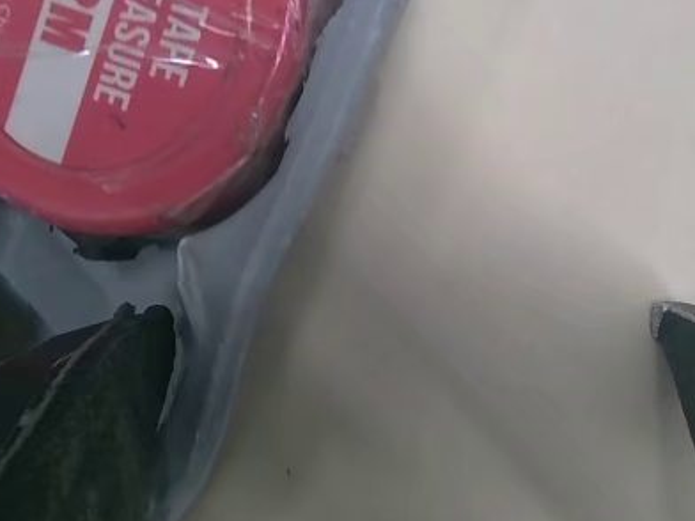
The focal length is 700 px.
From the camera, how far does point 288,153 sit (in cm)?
8.2

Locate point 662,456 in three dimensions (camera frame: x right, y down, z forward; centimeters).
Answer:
(4.6, 2.9, 10.0)

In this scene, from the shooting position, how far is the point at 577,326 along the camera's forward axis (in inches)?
4.06

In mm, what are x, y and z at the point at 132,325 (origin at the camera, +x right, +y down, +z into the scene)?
(-24, 7, 79)

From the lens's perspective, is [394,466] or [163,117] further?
[394,466]

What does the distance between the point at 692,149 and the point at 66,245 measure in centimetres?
9.3

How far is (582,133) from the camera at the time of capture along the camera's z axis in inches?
4.08

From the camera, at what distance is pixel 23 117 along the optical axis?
0.081 m

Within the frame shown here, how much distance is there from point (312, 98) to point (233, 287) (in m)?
0.025

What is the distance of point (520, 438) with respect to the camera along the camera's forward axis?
10.4 centimetres

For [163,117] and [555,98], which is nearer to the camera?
[163,117]

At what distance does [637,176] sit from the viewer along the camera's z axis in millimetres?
102

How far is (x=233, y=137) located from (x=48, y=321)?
0.045 meters

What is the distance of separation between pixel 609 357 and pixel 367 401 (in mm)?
37

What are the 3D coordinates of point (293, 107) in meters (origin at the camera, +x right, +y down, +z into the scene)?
(-0.006, -0.018, 0.082)

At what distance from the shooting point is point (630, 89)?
10.3cm

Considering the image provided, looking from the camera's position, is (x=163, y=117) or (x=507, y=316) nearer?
(x=163, y=117)

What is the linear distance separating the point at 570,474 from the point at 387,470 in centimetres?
2.7

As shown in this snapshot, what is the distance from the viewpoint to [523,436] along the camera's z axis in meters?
0.104

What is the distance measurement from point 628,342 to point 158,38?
0.077 m

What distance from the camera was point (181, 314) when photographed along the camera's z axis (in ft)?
0.294
